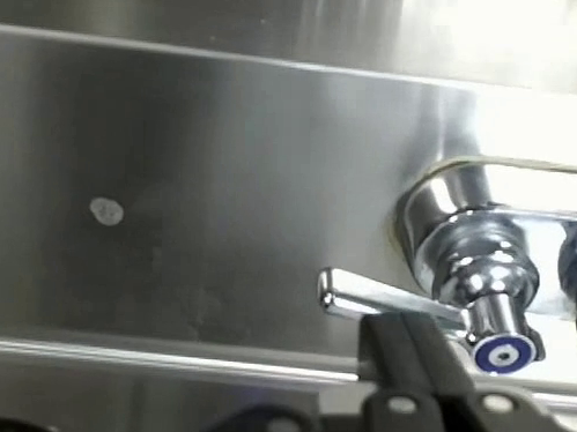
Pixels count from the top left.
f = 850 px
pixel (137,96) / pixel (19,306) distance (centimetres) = 10.9
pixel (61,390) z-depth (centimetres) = 33.2
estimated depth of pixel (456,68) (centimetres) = 30.4
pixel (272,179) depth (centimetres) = 29.7
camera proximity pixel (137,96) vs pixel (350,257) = pixel (137,96)
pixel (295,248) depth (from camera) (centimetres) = 31.6
